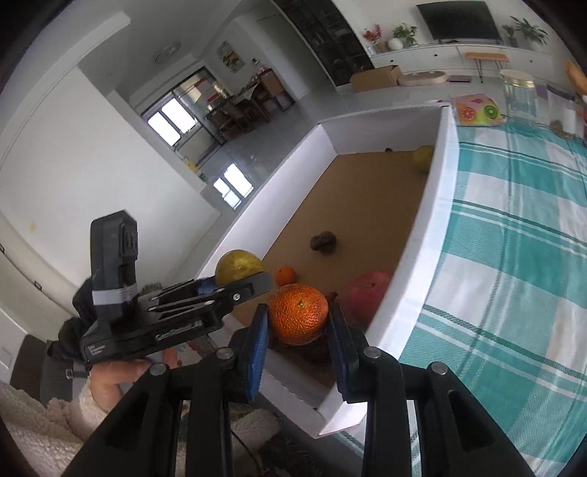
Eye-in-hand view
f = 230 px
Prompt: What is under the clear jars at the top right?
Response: A teal and white checked tablecloth

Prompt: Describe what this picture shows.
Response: A black gripper holds an orange over a white box with several fruits in it, beside a table with a teal and white checked cloth, while a hand holds another black gripper on the left.

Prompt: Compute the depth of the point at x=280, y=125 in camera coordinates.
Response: 119.7 inches.

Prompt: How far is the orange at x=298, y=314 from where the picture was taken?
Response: 4.3 inches.

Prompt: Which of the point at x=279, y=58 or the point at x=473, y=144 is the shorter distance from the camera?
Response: The point at x=473, y=144.

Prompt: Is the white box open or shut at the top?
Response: Open

